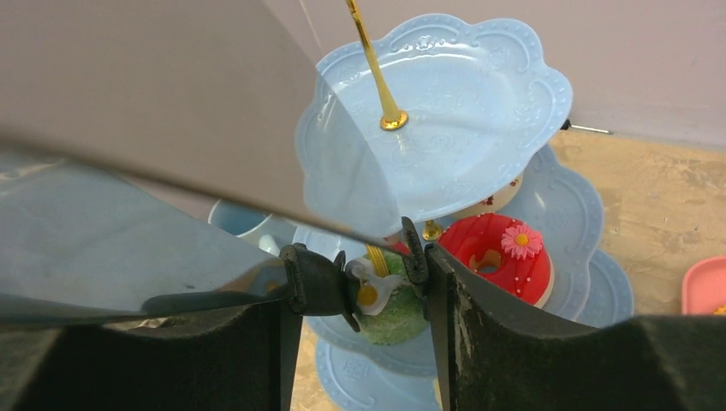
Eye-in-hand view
(1) Robot, how far forward along the gripper's pointing direction is the pink tray at (704,280) from your fingertips?
Solution: About 4.8 cm along the axis.
(2) Looking down from my wrist, is the pink tray at (704,280) off to my left?
Solution: no
